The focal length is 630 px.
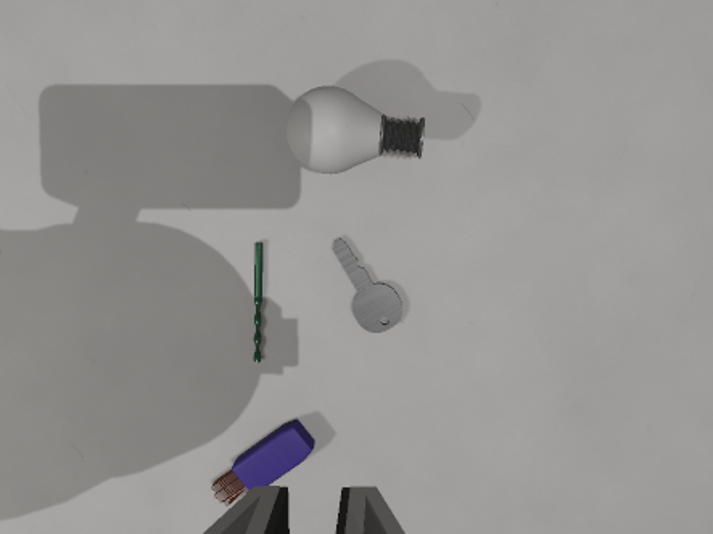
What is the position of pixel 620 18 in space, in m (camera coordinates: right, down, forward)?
(0.109, -0.102, 0.254)

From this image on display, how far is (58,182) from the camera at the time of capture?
0.920 ft

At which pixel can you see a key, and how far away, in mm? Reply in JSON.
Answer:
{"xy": [369, 293], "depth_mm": 276}

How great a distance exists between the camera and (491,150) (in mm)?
266

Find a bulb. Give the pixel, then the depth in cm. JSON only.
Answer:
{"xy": [345, 131], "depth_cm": 23.7}

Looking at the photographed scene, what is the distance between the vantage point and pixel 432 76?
0.26 m

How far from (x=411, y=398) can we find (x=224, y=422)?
8.8cm

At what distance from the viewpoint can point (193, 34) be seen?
10.48 inches

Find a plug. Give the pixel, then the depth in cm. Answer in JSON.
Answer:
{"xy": [264, 462], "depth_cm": 28.2}

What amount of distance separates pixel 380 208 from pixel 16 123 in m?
0.16

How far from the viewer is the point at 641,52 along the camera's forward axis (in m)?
0.26

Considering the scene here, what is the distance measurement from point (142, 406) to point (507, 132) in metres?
0.21

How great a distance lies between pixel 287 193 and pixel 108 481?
0.535 ft

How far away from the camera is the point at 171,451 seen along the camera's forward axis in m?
0.30

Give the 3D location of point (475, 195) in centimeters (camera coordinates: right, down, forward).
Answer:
(5.2, -3.1, 27.0)

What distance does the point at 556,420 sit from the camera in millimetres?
284

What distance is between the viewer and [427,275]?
0.908 feet
